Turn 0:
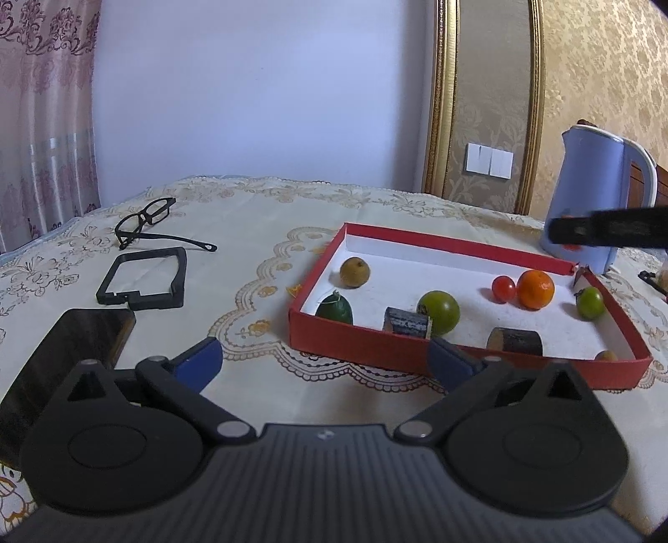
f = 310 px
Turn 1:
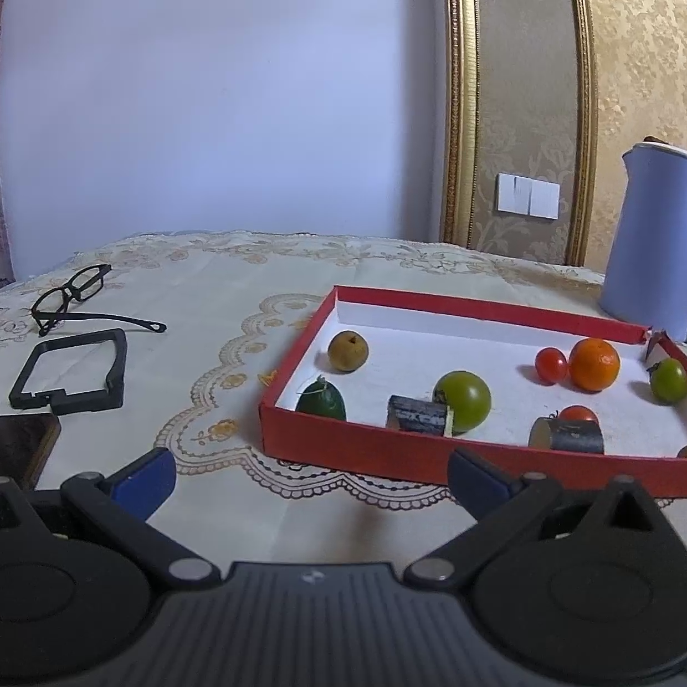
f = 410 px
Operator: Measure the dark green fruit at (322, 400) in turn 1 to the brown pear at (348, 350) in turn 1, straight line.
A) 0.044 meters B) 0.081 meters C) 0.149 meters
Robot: B
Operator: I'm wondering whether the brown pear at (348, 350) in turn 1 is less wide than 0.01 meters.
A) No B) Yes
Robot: A
